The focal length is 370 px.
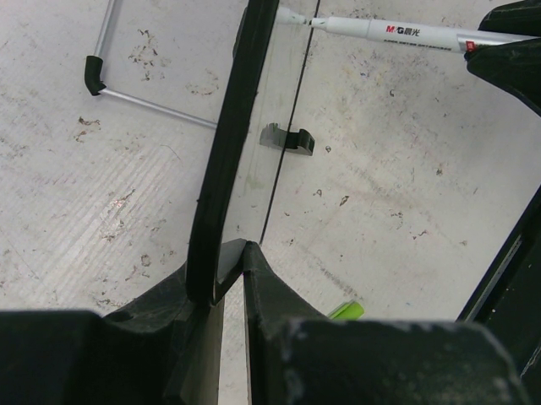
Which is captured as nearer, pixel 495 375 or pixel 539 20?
pixel 495 375

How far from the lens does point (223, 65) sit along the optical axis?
276 millimetres

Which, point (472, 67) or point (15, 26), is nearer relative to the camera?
point (472, 67)

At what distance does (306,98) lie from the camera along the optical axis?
0.966ft

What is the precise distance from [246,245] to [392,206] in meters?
0.212

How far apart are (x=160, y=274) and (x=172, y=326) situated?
21.1 centimetres

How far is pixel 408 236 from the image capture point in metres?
0.321

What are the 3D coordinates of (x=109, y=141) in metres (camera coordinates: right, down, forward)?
(-0.115, -0.044, 0.254)

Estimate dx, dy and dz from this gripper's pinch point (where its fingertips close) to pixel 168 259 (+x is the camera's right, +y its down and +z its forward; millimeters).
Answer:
(-60, 23, 118)

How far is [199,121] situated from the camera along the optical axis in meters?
0.270

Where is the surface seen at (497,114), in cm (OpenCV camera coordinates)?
(20.5, -8.0, 34.5)

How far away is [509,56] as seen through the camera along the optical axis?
6.18 inches

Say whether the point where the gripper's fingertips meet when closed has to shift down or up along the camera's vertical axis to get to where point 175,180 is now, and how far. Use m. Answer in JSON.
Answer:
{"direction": "up", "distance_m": 0.035}

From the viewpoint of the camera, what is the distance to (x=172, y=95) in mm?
265

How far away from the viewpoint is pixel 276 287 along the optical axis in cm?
9.5

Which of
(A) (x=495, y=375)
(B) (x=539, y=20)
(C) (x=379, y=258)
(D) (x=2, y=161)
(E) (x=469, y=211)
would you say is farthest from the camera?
(E) (x=469, y=211)

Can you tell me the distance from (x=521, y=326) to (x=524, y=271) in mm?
51

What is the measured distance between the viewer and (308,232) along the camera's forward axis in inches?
11.65

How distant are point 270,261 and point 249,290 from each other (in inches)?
7.72

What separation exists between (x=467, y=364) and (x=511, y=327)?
39.2 centimetres

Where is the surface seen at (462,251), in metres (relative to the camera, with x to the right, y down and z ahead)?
(0.171, 0.043, 0.337)

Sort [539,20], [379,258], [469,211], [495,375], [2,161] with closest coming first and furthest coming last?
[495,375]
[539,20]
[2,161]
[379,258]
[469,211]

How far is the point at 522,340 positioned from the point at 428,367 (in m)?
0.406

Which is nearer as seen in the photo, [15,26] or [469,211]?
[15,26]

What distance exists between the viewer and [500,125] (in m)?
0.346

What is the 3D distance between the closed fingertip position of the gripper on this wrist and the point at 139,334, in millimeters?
108

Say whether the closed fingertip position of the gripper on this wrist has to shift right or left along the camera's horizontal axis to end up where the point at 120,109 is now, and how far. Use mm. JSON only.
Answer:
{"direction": "left", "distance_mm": 92}
